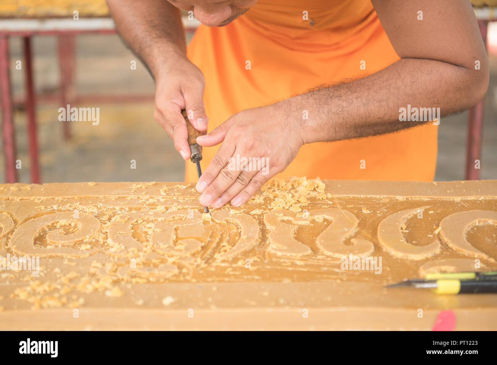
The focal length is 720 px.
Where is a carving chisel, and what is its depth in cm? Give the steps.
Position in the image: (194, 148)
Endpoints: (185, 110), (207, 212)
Apparent span = sqrt((207 - 185)^2 + (212 - 110)^2) = 104 px
Physical span ≈ 17.0 cm
Distance from the camera = focal length * physical span / apparent span = 720 * 17.0 / 104 = 117.7 cm
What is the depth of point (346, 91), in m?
1.156
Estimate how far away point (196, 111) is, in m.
1.205
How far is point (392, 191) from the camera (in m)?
1.167
